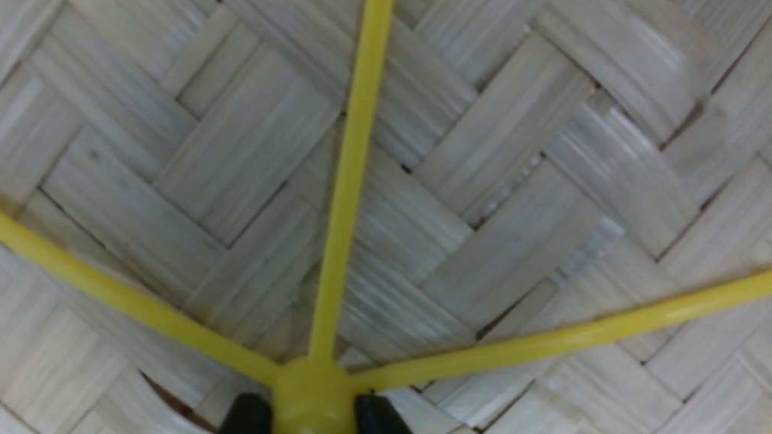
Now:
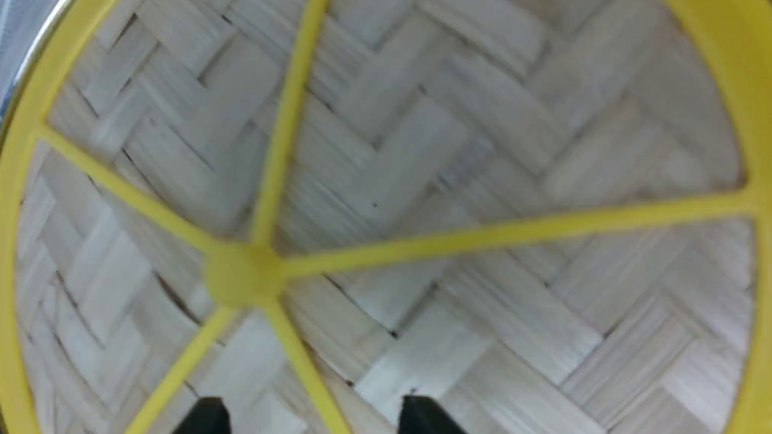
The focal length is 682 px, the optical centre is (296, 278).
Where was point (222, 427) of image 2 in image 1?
on the gripper
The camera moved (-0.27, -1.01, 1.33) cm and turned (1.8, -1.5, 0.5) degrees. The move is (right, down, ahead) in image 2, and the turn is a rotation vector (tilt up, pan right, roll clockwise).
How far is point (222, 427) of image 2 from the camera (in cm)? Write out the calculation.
Same point in image 1: it moves with the camera, so can't triangulate
Estimated depth ≈ 10.6 cm
